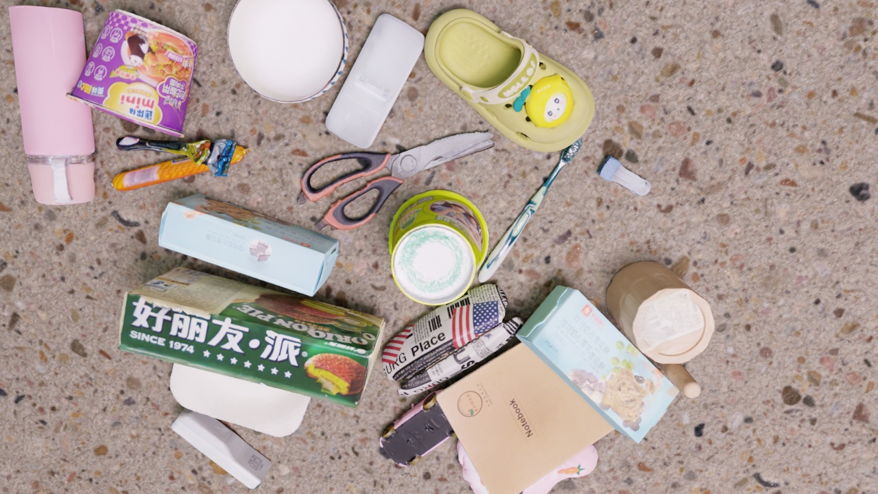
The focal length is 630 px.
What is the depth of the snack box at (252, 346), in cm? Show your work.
Edge pixels: (125, 301), (372, 363)
Physical size across the view ≈ 26.0 cm
Size in the image = √((372 - 125)² + (363 - 301)²) = 255 px
Depth = focal length · physical size / size in the image = 630 · 26.0 / 255 = 64.2 cm
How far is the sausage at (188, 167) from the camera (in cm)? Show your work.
Edge pixels: (112, 184), (247, 151)
Physical size across the view ≈ 15.3 cm
Size in the image = √((247 - 112)² + (184 - 151)²) = 139 px
Depth = focal length · physical size / size in the image = 630 · 15.3 / 139 = 69.3 cm
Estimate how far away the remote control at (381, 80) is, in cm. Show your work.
Edge pixels: (406, 22), (345, 140)
Physical size across the view ≈ 14.0 cm
Size in the image = √((406 - 345)² + (140 - 22)²) = 133 px
Depth = focal length · physical size / size in the image = 630 · 14.0 / 133 = 66.3 cm
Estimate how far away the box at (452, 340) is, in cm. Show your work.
Edge pixels: (385, 373), (507, 302)
Physical size across the view ≈ 15.7 cm
Size in the image = √((507 - 385)² + (373 - 302)²) = 141 px
Depth = focal length · physical size / size in the image = 630 · 15.7 / 141 = 70.1 cm
